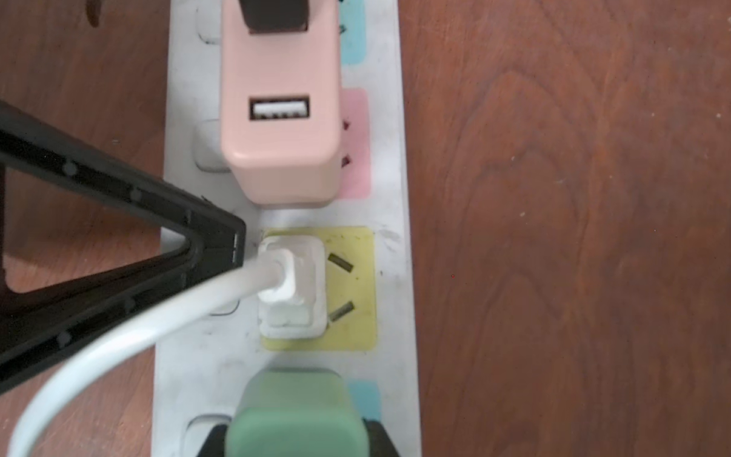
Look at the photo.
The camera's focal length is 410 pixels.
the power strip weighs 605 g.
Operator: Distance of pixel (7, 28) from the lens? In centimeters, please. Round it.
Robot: 15 centimeters.
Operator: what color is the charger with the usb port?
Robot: it's light pink.
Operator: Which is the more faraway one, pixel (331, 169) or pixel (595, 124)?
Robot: Pixel (595, 124).
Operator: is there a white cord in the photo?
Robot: yes, a thick white cord curves in from the lower left.
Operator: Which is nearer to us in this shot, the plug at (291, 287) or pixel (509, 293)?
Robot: The plug at (291, 287).
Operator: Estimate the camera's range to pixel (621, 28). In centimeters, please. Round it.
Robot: 18 centimeters.
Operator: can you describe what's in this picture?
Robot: a white power strip with colored patches around its sockets lies on a reddish-brown wooden surface, with a pink usb charger and a white plug in it, a pale green object near the bottom and a black gripper part on the left.
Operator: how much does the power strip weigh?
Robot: it weighs 605 g.
